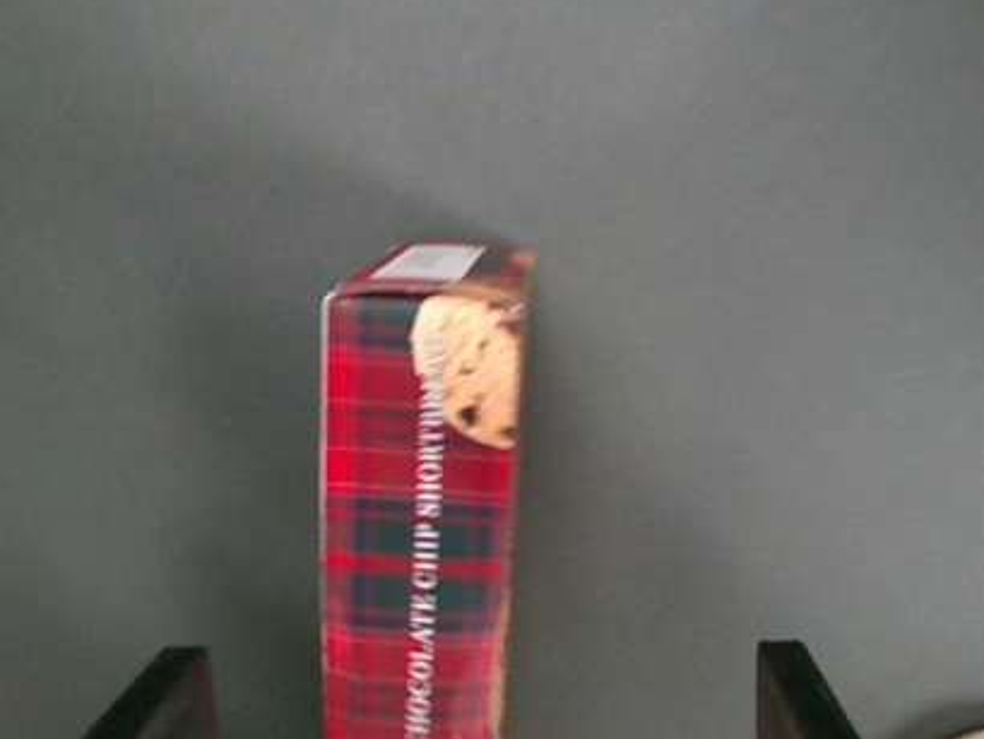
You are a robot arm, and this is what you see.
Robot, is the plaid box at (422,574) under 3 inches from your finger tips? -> Yes
